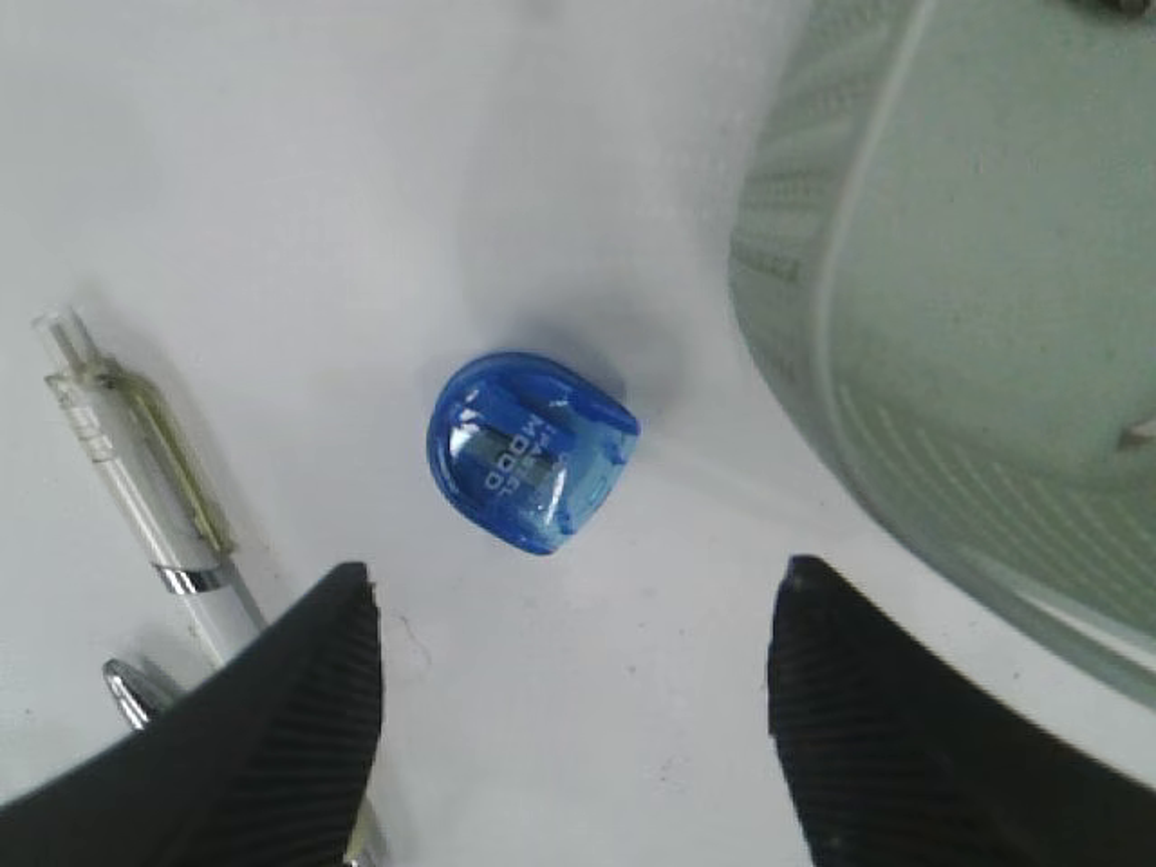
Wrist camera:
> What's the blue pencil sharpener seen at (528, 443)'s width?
~40 mm
